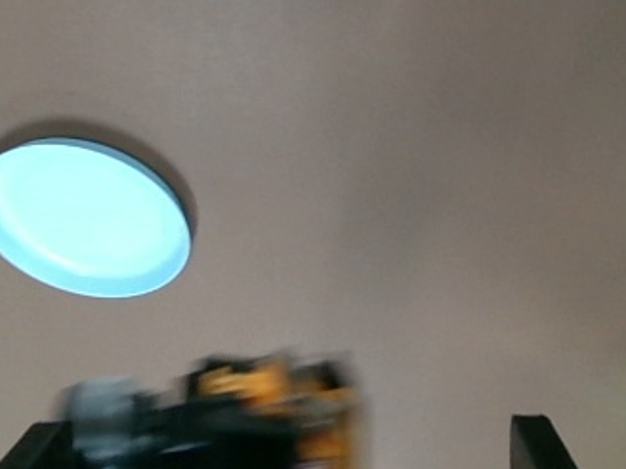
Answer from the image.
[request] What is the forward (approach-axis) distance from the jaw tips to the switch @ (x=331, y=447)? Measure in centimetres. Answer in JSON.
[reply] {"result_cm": 2.6}
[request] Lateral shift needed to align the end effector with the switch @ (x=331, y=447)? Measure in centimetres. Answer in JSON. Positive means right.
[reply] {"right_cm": 0.8}
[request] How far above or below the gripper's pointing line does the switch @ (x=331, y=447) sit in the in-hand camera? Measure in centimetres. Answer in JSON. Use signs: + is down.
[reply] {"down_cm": 1.8}
